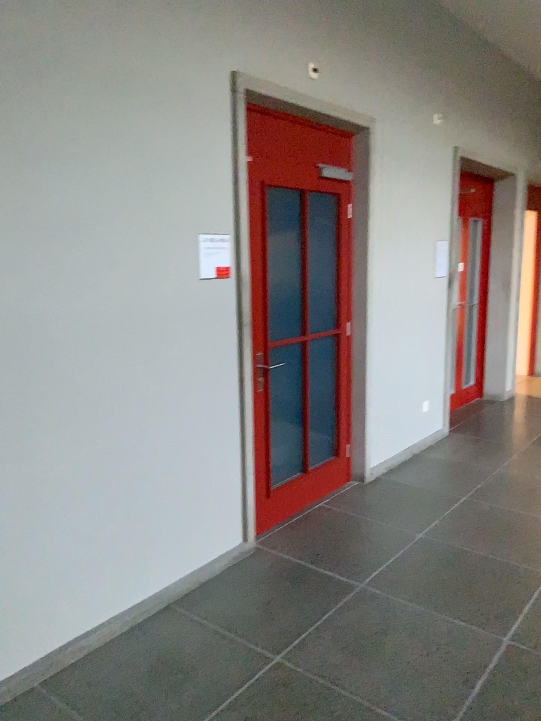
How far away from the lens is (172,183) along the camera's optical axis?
2.68 m

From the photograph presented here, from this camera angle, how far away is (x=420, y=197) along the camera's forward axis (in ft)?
15.8

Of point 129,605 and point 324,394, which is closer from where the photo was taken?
point 129,605

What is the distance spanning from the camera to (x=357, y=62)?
3.87m

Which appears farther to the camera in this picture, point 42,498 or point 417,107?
point 417,107

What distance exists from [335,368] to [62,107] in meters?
2.57

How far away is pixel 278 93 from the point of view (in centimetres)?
323

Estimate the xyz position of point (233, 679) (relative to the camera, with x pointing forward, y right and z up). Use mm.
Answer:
(2297, -136, -1252)

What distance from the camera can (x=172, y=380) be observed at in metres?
2.79

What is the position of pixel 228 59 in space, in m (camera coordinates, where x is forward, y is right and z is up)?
(2.89, -0.20, 1.42)

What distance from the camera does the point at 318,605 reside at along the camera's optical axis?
2.79 m

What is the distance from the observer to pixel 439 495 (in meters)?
4.05

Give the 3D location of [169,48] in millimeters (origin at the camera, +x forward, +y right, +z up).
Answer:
(2594, -434, 1321)

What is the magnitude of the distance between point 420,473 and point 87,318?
2994 millimetres

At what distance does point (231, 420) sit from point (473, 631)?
58.7 inches

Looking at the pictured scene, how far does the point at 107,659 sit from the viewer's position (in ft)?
7.92

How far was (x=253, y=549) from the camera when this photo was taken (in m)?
3.32

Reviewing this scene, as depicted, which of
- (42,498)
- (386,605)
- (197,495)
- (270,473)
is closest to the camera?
(42,498)

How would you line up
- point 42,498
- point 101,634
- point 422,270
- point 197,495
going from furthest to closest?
point 422,270
point 197,495
point 101,634
point 42,498

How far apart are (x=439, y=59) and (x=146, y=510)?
4324mm

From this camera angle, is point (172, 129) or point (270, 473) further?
point (270, 473)

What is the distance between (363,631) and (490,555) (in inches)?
40.5

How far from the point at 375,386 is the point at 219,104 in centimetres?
235
